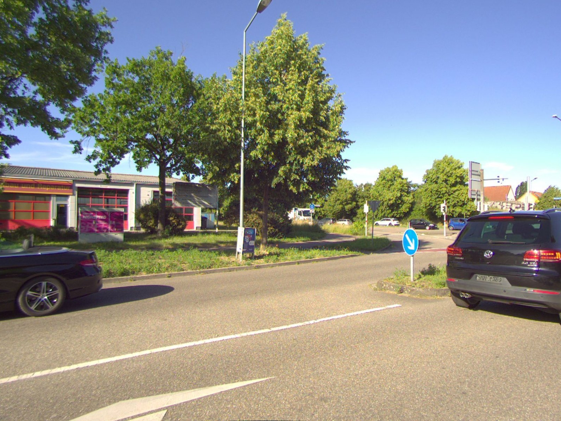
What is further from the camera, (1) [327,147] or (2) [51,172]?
(2) [51,172]

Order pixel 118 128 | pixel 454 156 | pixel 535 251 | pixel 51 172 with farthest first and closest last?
pixel 454 156 → pixel 51 172 → pixel 118 128 → pixel 535 251

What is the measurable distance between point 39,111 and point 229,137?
18.9ft

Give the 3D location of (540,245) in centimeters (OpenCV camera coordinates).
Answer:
(363, 46, 497)

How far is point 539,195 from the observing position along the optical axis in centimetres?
6145

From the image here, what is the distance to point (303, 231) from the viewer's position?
28.6 meters

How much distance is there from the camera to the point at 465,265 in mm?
5654

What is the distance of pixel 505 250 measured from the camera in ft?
16.9

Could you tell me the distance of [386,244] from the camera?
73.0ft

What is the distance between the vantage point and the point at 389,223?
56424 millimetres

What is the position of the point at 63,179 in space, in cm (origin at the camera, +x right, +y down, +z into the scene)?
(-1711, -237, 2655)

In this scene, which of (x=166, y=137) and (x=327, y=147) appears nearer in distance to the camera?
(x=327, y=147)

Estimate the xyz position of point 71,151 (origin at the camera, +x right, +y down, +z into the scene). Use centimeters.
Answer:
(-1037, -283, 1673)

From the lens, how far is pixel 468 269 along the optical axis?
5417 mm

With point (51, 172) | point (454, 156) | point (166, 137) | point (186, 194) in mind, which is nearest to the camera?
point (166, 137)

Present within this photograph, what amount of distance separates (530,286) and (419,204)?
66.2 m

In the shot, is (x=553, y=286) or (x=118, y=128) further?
(x=118, y=128)

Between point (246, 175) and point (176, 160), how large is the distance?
8.33 metres

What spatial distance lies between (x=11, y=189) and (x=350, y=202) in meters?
66.4

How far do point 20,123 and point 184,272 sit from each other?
19.4ft

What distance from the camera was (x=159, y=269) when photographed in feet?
32.5

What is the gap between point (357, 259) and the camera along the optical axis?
13832 millimetres

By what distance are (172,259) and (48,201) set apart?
68.9 ft
